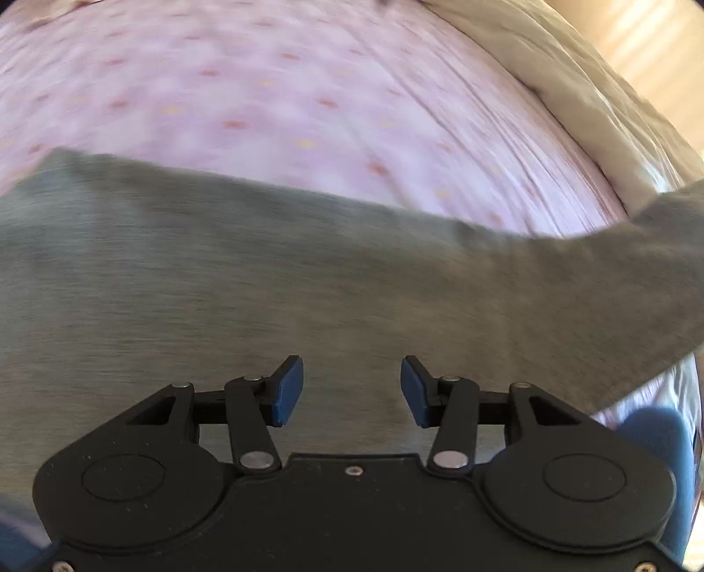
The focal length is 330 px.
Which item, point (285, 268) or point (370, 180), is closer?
point (285, 268)

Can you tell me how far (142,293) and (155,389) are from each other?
0.158 ft

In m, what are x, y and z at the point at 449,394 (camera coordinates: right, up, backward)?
(0.028, -0.032, -0.096)

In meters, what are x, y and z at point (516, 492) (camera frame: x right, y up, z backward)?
(0.030, -0.038, -0.048)

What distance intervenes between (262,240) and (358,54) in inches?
10.45

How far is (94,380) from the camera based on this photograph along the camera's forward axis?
12.3 centimetres

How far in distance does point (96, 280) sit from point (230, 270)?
0.075 meters

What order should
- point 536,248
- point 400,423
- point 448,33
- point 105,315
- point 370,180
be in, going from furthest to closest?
point 448,33, point 536,248, point 370,180, point 400,423, point 105,315

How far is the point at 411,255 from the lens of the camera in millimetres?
212

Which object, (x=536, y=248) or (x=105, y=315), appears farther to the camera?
(x=536, y=248)

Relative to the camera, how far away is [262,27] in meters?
0.270

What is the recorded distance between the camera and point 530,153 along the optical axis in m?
0.341

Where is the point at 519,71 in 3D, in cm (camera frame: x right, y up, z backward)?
(28.5, 38.2, -43.8)

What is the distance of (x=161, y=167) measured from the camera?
0.546 feet

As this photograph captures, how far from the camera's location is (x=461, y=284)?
22.2 cm

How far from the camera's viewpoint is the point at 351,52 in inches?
11.66

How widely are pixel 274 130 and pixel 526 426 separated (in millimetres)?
237

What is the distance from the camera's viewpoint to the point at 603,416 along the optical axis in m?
0.239

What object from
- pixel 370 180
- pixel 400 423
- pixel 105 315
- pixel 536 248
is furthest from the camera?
pixel 536 248

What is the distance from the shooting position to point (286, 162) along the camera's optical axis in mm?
213

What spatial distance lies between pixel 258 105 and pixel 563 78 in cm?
50.7

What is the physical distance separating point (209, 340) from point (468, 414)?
12.8 centimetres

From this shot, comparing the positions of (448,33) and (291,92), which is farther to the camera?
(448,33)
